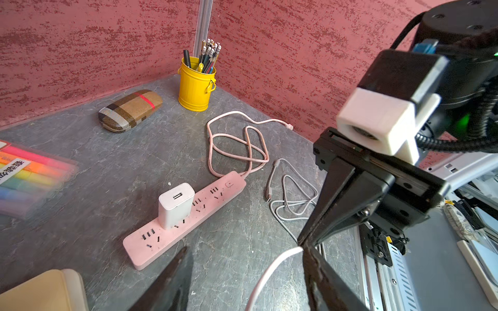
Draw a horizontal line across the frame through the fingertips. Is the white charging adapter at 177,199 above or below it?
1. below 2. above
2. above
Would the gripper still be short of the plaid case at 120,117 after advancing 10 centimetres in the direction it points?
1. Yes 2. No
1. Yes
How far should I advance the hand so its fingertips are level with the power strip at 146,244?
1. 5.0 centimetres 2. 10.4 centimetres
2. 10.4 centimetres
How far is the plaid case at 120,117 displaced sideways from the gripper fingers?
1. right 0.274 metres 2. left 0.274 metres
2. left 0.274 metres
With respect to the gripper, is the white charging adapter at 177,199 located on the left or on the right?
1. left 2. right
1. left
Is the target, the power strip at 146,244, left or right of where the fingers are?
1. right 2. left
2. left
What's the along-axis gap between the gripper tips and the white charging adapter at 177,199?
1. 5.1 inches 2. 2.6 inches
1. 5.1 inches
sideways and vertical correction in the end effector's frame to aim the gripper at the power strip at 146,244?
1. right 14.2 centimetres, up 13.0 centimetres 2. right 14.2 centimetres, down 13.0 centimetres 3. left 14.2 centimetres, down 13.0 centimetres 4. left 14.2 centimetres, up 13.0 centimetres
3. left 14.2 centimetres, down 13.0 centimetres
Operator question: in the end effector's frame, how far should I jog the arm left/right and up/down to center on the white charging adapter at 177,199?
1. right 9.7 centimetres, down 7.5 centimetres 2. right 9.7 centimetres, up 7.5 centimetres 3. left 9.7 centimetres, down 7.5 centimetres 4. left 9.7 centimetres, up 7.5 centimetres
3. left 9.7 centimetres, down 7.5 centimetres
